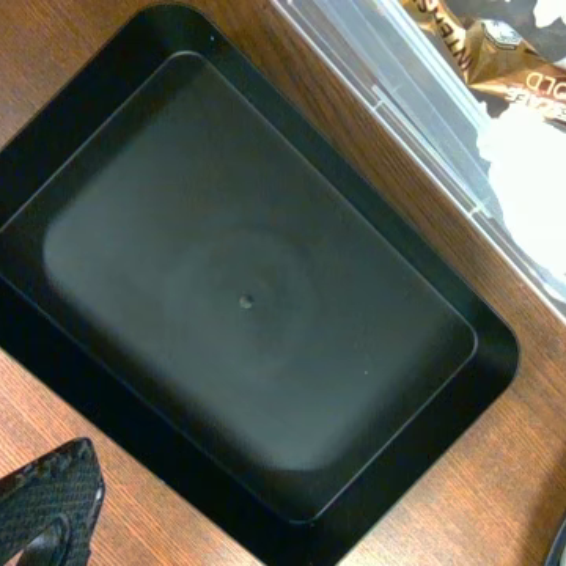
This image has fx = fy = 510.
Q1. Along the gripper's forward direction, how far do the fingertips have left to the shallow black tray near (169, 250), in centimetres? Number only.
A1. 19.9

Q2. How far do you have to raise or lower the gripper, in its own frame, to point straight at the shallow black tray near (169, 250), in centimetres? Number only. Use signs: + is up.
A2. -3.9

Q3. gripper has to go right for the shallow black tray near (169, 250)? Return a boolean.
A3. False

